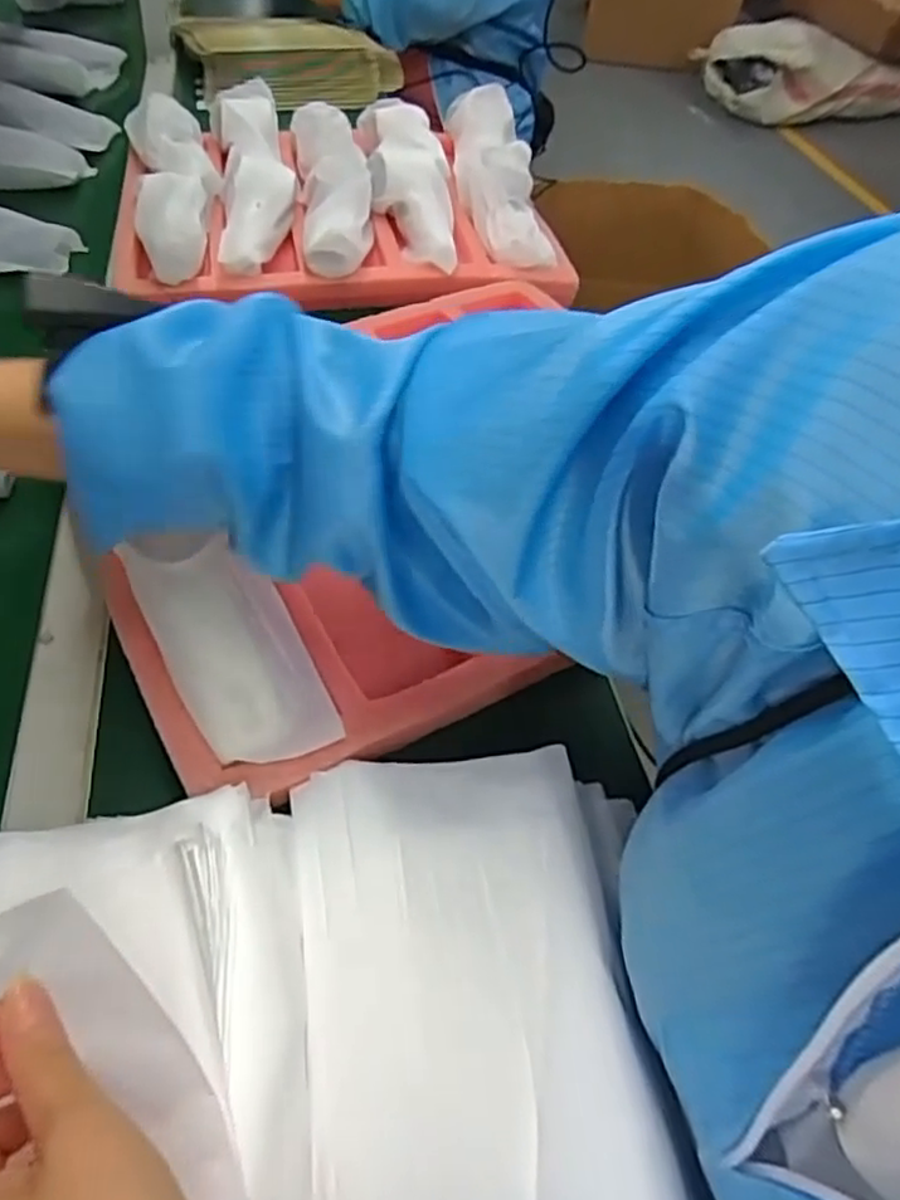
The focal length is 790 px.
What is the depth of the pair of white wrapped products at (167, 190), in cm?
78.0
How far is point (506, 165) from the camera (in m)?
0.81
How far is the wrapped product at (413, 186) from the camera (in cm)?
81.3
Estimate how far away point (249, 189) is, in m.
0.78
